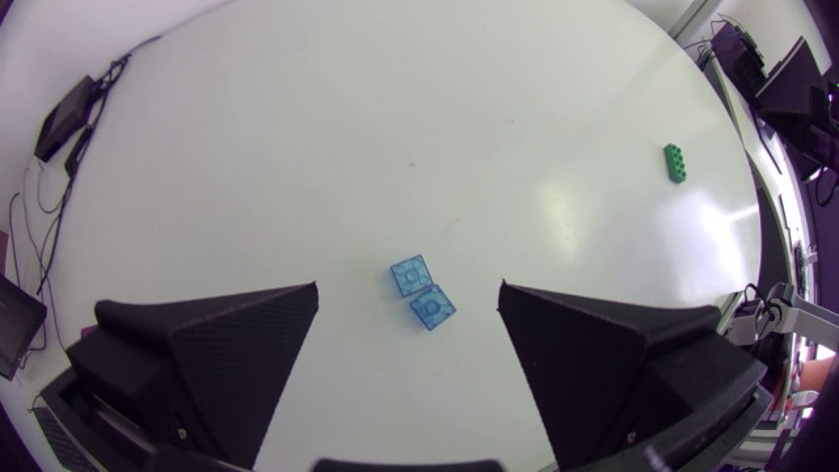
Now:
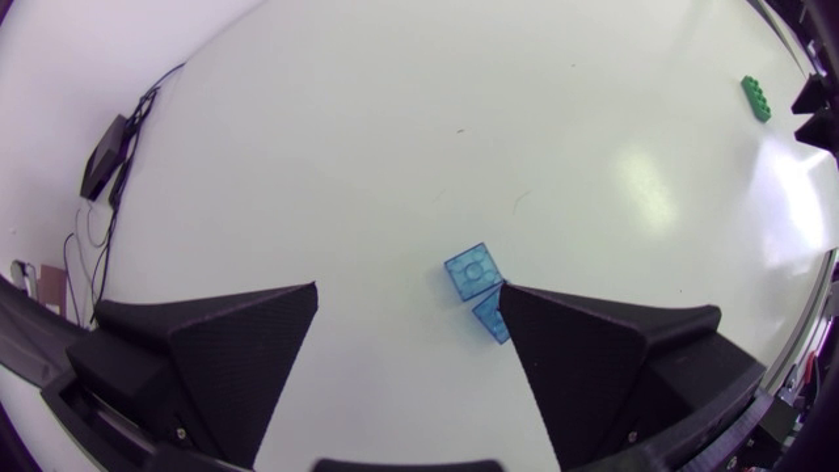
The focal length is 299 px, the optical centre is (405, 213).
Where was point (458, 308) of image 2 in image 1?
[398, 302]
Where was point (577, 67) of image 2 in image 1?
[516, 121]
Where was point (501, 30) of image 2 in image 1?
[460, 78]
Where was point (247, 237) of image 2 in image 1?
[216, 227]
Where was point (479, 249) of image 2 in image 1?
[417, 259]
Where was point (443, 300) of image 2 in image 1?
[386, 296]
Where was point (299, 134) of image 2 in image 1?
[273, 140]
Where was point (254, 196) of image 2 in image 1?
[226, 190]
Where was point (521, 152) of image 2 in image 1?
[457, 187]
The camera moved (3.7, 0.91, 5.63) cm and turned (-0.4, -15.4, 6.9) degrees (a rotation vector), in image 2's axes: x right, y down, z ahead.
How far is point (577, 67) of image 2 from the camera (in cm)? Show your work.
Match in image 1: (516, 121)
Lens distortion: too large to triangulate
Estimated depth: about 23.8 cm
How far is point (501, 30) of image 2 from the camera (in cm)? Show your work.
Match in image 1: (460, 78)
Lens distortion: too large to triangulate
Estimated depth: about 27.1 cm
